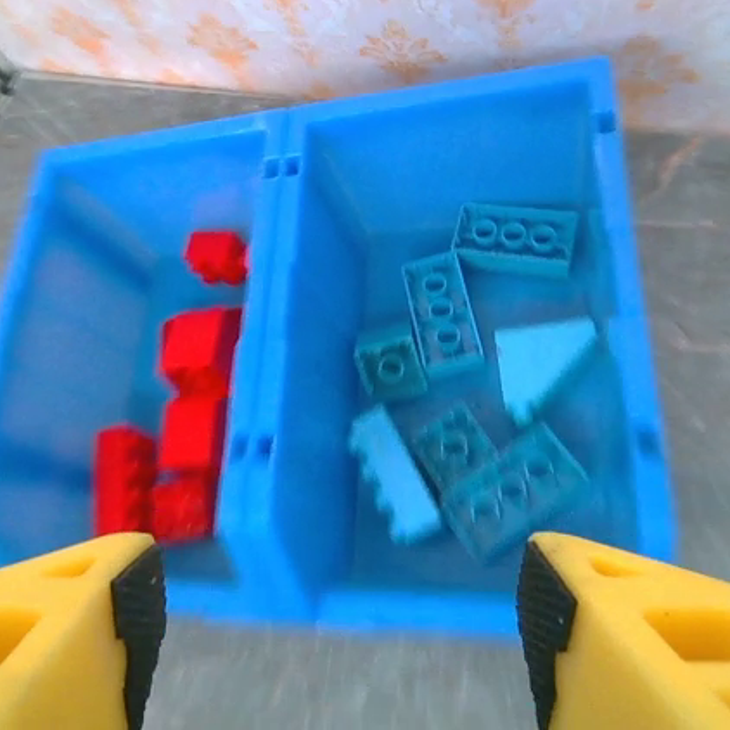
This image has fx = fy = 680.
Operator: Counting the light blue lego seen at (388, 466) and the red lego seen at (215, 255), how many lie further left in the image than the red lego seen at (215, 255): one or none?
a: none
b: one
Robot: a: none
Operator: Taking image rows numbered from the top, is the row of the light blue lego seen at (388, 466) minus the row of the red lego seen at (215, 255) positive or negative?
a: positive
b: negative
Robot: a: positive
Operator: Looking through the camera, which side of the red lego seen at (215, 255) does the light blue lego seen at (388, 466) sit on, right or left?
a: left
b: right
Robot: b: right
